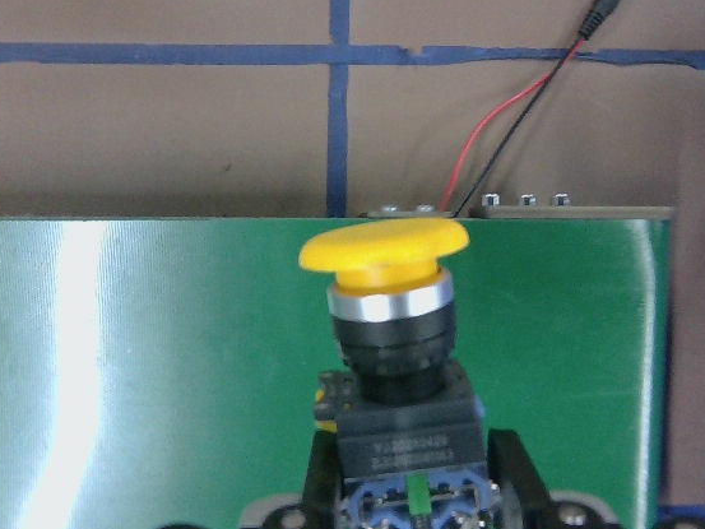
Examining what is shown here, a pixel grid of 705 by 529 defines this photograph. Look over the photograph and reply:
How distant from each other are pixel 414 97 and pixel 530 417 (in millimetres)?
175

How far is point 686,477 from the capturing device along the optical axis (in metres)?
0.331

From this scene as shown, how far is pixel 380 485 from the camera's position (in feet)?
0.428

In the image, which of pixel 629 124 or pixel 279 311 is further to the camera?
pixel 629 124

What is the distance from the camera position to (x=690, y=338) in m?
0.326

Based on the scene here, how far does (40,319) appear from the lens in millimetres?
254

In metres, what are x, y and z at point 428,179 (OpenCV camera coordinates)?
(0.042, -0.047, 0.324)

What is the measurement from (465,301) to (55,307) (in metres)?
0.174

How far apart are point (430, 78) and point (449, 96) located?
0.014 metres

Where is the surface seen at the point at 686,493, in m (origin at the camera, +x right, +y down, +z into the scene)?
(0.189, 0.130, 0.331)

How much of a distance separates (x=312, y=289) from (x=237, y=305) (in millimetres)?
33

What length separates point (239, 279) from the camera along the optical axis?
255 mm

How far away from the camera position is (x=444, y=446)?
5.37 inches

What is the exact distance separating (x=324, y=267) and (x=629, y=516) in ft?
0.690

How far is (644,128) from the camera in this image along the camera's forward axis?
0.321 meters

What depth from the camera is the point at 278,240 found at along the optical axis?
254 millimetres

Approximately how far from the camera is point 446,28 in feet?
1.043

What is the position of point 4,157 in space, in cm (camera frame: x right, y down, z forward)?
(-18.7, -5.8, 32.2)

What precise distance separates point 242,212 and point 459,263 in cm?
13.0

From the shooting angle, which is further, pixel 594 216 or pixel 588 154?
pixel 588 154
